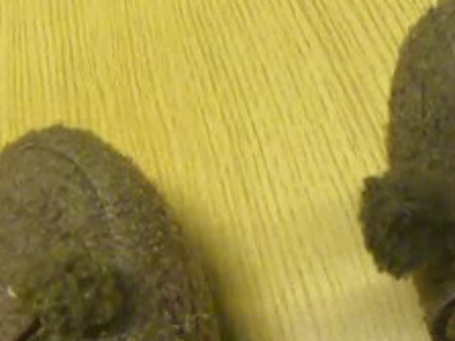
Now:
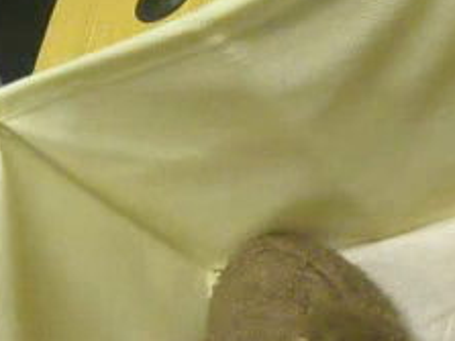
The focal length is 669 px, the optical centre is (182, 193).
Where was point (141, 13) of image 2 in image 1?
out of view
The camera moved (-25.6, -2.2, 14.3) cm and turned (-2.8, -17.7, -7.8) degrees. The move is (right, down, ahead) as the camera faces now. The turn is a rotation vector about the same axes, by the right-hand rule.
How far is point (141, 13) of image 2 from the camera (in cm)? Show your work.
Same point in image 1: out of view, so can't triangulate
Depth by eye: about 52.7 cm
